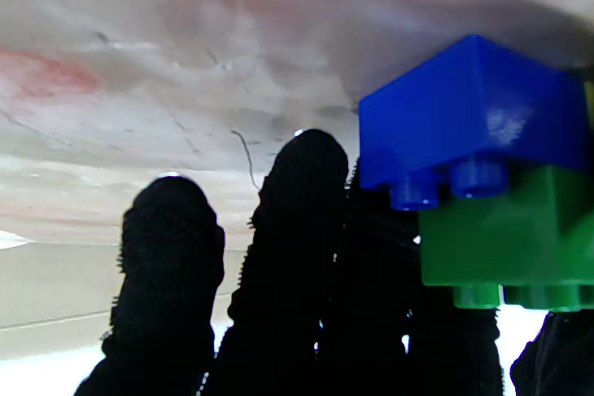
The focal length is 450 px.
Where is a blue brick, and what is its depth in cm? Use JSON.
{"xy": [480, 113], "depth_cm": 6.5}
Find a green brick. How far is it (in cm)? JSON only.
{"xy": [535, 241], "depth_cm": 7.1}
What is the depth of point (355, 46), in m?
0.075
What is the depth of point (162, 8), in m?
0.065
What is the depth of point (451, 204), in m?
0.082
